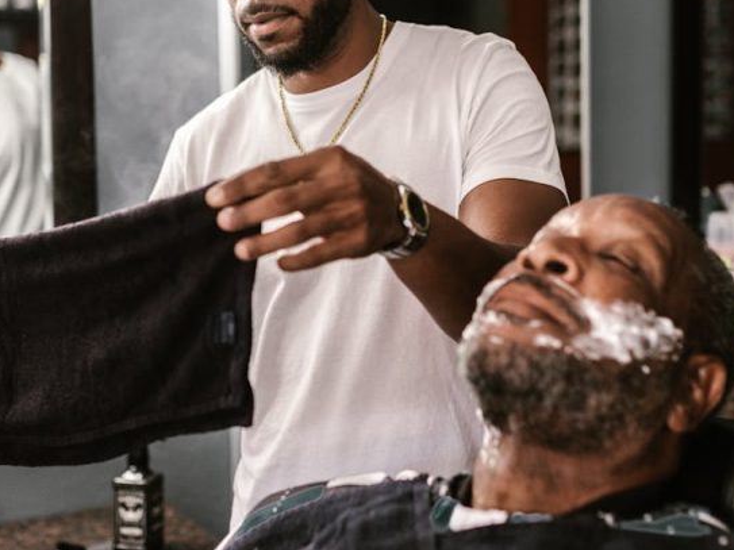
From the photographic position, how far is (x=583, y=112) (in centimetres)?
284

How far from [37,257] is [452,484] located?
55cm

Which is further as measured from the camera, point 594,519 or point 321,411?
point 321,411

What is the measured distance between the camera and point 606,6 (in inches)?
114

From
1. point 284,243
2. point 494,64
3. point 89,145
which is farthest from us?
point 89,145

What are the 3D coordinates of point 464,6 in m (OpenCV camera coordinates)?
(0.20, -0.55, 2.58)

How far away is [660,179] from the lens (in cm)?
302

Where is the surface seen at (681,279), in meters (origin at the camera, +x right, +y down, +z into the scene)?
(0.34, 0.00, 1.37)

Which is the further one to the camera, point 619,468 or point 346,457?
point 346,457

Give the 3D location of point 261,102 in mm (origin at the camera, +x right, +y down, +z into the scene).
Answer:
(-155, -255, 1865)

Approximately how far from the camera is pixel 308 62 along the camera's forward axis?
5.77 feet

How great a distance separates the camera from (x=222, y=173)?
187 centimetres

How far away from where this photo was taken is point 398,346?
5.76 feet

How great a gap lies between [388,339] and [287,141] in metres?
0.32

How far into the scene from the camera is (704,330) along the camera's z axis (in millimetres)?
1388

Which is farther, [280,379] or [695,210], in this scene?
[695,210]

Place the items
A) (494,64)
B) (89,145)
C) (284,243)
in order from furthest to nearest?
(89,145) > (494,64) > (284,243)

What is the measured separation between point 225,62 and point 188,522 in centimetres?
88

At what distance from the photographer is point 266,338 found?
1821 millimetres

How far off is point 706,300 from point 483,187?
387 millimetres

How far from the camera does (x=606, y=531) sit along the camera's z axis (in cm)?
131

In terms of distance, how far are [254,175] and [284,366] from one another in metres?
0.58

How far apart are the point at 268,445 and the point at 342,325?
0.21 m
